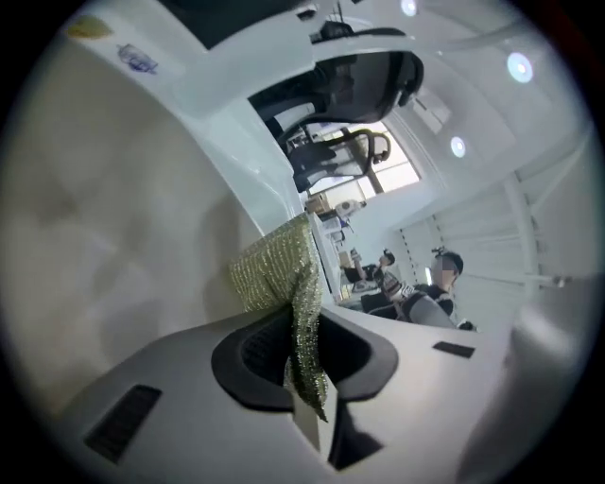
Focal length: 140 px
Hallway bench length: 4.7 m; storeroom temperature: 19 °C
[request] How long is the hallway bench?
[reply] The hallway bench is 4.7 m long.
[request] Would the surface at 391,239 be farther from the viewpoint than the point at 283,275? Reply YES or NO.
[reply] YES.
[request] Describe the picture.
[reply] A fisheye view shows a gripper holding a shimmery gold-green piece of material by a pale surface, with black-framed chairs and people in a bright room behind.
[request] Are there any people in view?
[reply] Yes, people are visible in the background on the right.
